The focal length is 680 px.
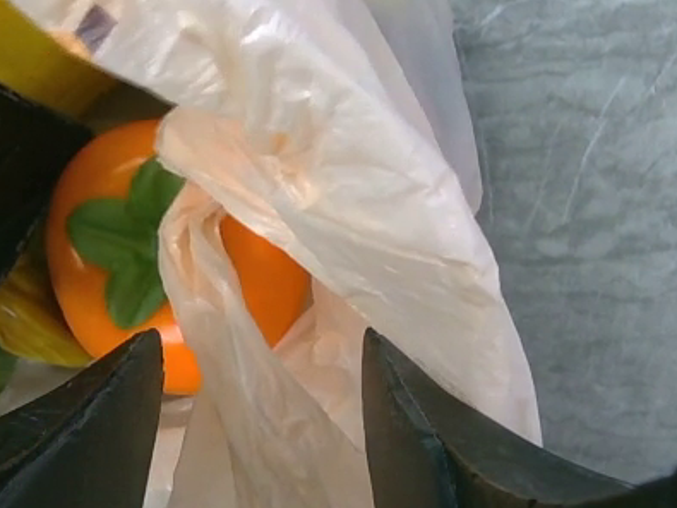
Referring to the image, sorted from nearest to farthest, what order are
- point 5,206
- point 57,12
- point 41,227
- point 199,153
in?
point 57,12 < point 199,153 < point 5,206 < point 41,227

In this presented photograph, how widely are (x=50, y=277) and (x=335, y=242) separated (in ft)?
0.371

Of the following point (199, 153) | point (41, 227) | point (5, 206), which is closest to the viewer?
point (199, 153)

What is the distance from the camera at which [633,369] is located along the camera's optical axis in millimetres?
222

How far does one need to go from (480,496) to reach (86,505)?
0.056 metres

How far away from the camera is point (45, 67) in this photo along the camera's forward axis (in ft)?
0.685

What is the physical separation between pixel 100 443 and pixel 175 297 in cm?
7.4

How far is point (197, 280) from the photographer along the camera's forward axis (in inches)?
6.64

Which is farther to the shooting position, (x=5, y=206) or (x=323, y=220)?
(x=5, y=206)

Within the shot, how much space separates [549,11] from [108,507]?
20.6 cm

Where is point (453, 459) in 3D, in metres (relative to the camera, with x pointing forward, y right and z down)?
(0.081, 0.014, 0.024)

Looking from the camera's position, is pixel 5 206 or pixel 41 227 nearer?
pixel 5 206

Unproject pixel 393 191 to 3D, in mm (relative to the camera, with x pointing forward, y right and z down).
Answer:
(125, 10, -11)

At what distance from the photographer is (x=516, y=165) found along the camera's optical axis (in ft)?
0.756

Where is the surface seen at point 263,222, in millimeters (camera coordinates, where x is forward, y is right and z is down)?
(139, -16, -7)

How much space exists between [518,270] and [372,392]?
0.115 metres

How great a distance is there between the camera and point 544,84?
230mm

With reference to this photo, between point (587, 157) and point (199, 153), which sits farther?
point (587, 157)

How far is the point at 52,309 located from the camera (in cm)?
21.1

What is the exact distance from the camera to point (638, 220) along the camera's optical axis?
22.4 cm

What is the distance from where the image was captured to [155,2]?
0.365 ft

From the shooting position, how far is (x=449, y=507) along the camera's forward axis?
0.235 ft
